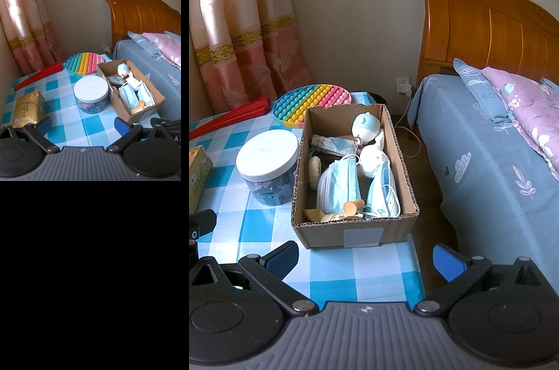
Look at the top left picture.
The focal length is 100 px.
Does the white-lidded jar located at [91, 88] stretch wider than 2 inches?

Yes

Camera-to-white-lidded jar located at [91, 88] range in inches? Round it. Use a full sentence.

The z-distance from the camera to the white-lidded jar located at [91, 88] is 11 inches.

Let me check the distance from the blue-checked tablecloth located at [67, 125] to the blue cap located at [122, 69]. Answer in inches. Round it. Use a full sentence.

The segment joining the blue-checked tablecloth located at [67, 125] and the blue cap located at [122, 69] has a length of 11 inches.

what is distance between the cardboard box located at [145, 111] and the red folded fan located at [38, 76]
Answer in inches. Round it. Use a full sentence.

The cardboard box located at [145, 111] and the red folded fan located at [38, 76] sit about 18 inches from each other.

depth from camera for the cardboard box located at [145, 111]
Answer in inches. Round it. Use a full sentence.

The cardboard box located at [145, 111] appears at a camera distance of 9 inches.

